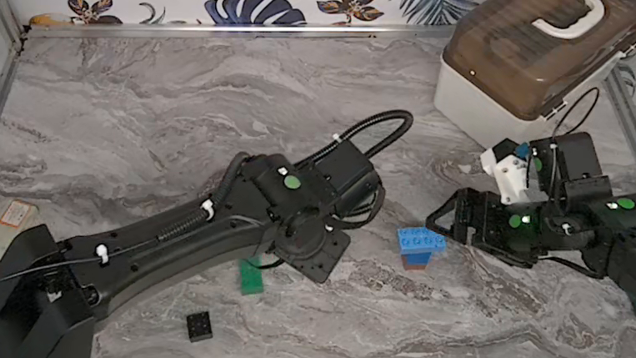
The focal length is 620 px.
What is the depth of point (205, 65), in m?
1.19
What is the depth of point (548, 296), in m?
0.91
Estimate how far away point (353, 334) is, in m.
0.87
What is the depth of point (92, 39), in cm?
123.0
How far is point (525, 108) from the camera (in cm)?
94.1
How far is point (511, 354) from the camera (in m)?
0.85
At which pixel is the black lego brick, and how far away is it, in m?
(198, 325), 0.855 m
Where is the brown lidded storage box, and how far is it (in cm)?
(533, 36), 93.5 cm
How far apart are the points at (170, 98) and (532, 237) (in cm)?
67.2
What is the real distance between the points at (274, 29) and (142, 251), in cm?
85.0
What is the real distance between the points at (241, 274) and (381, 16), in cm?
61.8
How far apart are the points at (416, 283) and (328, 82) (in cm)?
40.5
